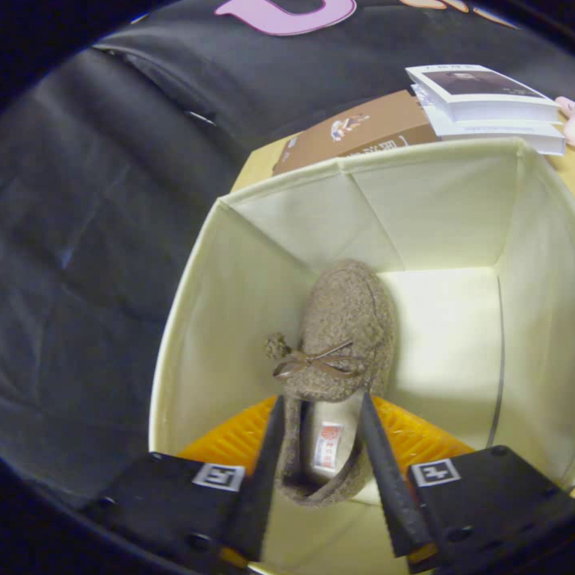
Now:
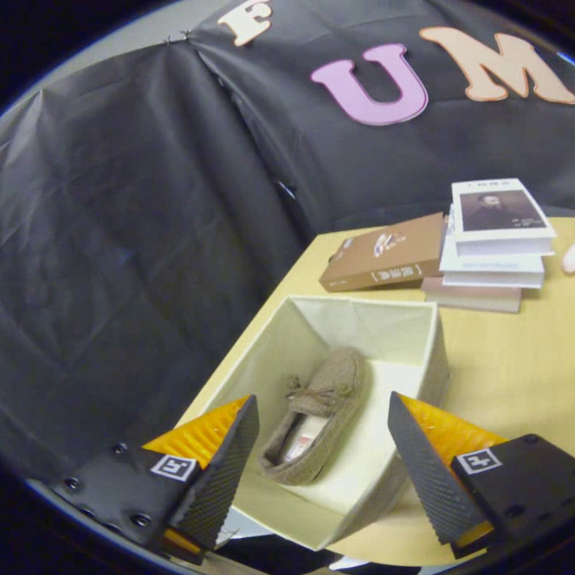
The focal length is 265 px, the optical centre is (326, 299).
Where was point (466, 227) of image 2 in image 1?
[451, 92]
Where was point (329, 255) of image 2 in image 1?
[272, 163]
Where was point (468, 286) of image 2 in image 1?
hidden
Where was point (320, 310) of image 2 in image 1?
[283, 206]
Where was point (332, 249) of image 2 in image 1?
[274, 157]
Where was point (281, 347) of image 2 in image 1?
[236, 288]
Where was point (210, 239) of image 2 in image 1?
[125, 194]
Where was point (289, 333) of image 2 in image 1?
[241, 261]
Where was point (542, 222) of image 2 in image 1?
[535, 94]
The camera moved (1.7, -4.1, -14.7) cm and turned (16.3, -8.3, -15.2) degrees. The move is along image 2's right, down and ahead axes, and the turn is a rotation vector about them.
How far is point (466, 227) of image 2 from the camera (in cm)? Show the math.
Same point in image 1: (451, 92)
Lens distortion: too large to triangulate
Depth by eye ~ 38.1 cm
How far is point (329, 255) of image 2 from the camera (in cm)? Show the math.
Same point in image 1: (272, 163)
Lens distortion: too large to triangulate
Depth by eye ~ 73.9 cm
